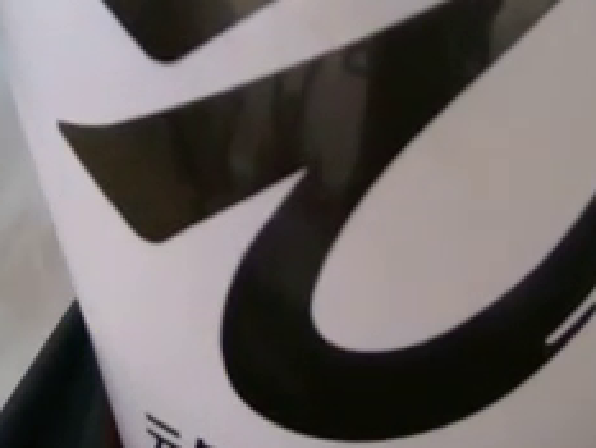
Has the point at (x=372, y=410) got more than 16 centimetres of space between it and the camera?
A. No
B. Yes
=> A
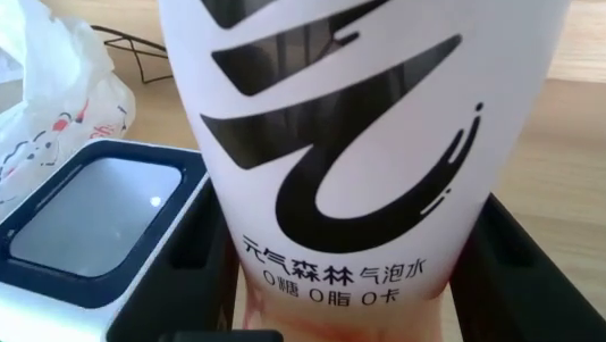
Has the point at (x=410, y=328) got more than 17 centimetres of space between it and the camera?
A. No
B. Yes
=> A
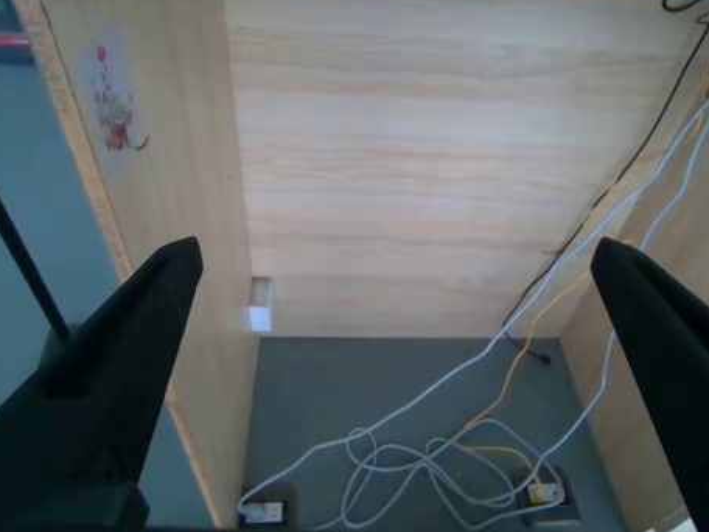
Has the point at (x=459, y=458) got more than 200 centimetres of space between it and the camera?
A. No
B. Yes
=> A
